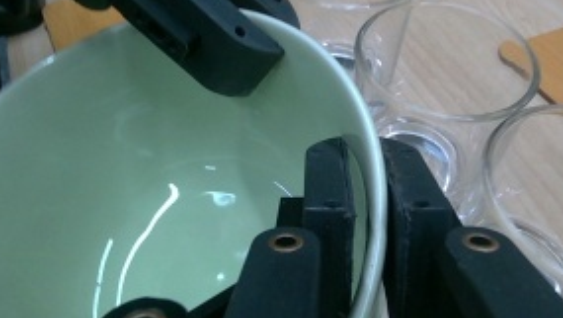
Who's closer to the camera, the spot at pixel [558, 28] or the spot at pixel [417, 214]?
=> spot at pixel [417, 214]
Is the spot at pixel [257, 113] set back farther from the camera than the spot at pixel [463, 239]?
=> Yes.
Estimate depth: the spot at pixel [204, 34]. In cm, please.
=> 11.0
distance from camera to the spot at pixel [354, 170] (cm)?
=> 9.0
